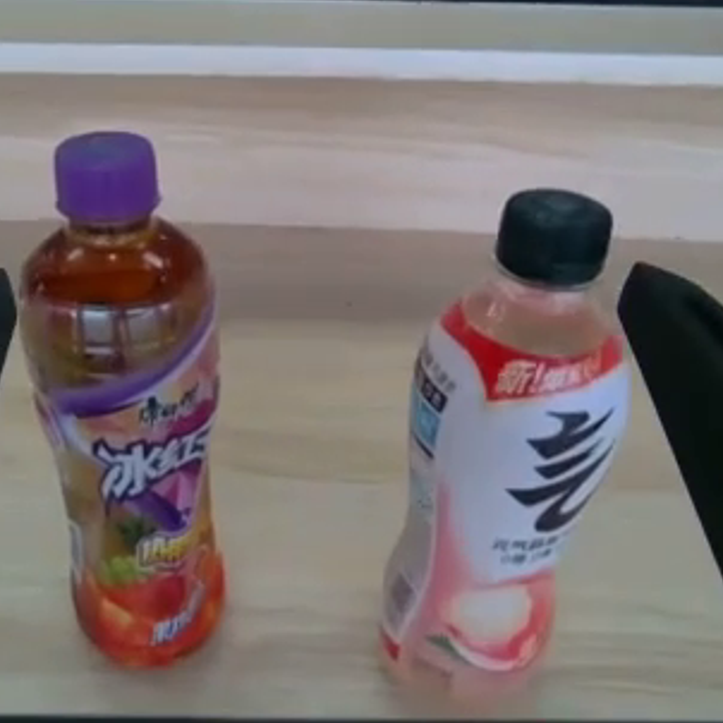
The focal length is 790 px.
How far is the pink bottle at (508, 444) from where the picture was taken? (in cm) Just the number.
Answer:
23.3
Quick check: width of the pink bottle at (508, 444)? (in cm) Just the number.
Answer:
6.2
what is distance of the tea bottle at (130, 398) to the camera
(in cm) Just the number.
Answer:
23.3
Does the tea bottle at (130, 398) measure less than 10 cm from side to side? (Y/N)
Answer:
Y
